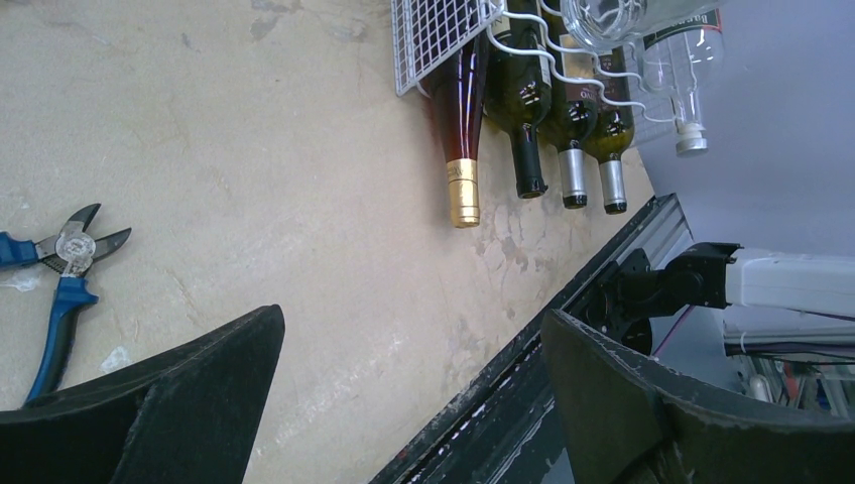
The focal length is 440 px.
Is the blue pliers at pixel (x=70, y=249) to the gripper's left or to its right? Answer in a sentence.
With the gripper as reference, the blue pliers at pixel (x=70, y=249) sits to the left.
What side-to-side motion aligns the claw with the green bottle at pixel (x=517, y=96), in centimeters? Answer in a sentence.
The left/right gap between the gripper fingers and the green bottle at pixel (x=517, y=96) measures 9.8 cm right.
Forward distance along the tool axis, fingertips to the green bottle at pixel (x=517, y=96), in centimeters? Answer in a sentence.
Along where the gripper points, the separation between its tips and the green bottle at pixel (x=517, y=96) is 34.8 cm.
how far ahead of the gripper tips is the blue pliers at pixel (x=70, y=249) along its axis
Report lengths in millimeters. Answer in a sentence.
The along-axis distance from the fingertips to the blue pliers at pixel (x=70, y=249) works out to 82 mm.
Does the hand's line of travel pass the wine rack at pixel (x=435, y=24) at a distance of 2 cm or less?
no
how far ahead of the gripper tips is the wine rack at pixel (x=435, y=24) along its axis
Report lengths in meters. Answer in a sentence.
In the pointing direction, the distance still to close between the jaws and the wine rack at pixel (x=435, y=24) is 0.333 m.
